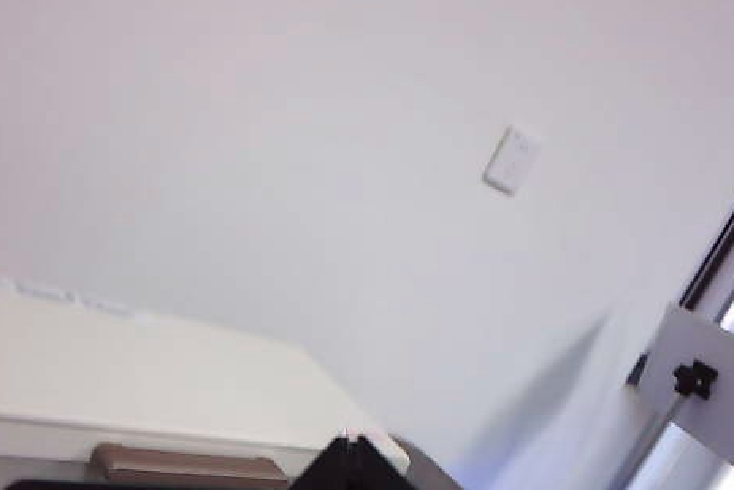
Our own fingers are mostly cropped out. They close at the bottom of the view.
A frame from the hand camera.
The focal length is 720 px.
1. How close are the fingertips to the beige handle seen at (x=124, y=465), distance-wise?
approx 346 millimeters
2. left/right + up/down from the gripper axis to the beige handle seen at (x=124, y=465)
left 137 millimeters, then down 166 millimeters
